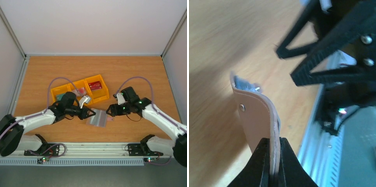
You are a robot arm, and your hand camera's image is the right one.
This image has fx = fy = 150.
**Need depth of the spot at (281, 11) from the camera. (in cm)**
41.0 cm.

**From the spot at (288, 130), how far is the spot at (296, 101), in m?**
0.070 m.

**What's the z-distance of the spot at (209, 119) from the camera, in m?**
0.185 m.

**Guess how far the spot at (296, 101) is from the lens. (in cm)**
32.6 cm.

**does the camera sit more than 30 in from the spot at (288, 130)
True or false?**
False.

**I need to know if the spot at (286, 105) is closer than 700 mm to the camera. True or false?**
True.

